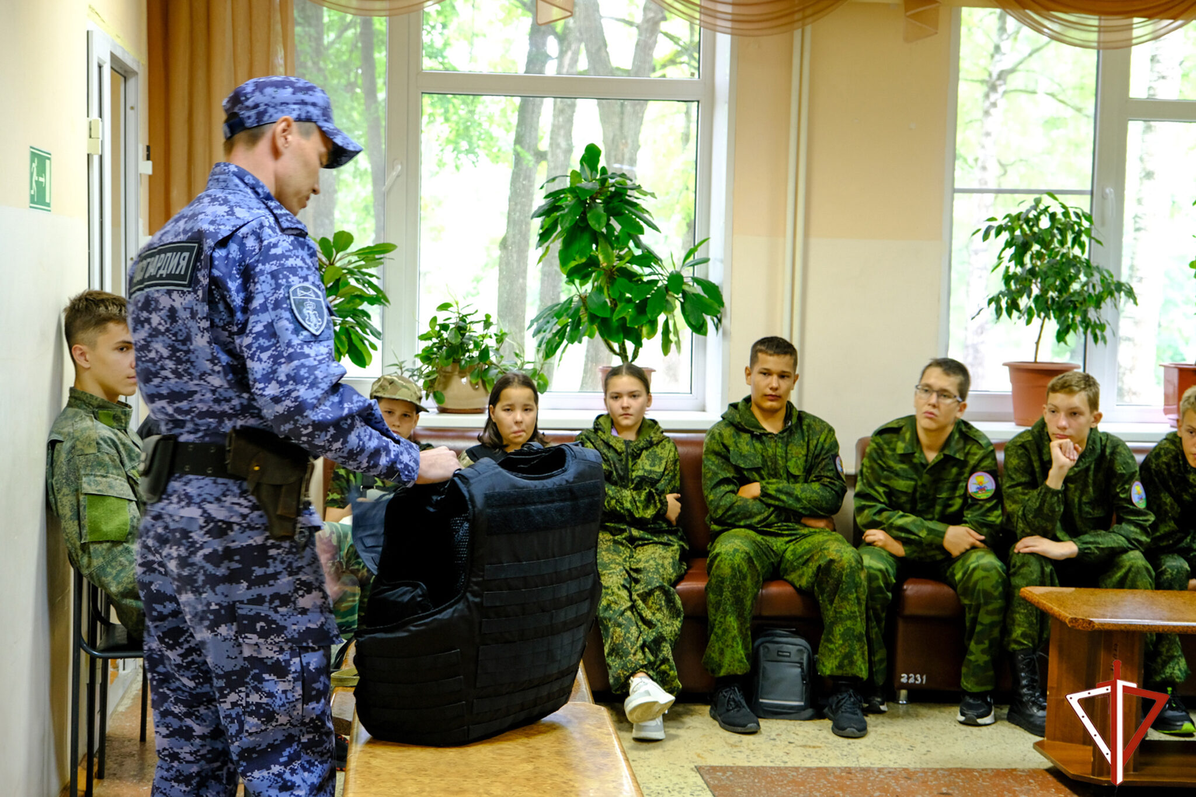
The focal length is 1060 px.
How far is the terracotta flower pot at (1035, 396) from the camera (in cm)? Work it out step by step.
Endpoints: (1004, 364), (1079, 365)
Actual size ~ 30.2 cm
Apparent size = sqrt((1079 - 1004)**2 + (365 - 364)**2) = 75 px
Distance from the camera = focal length * actual size / apparent size = 1060 * 30.2 / 75 = 426.8 cm
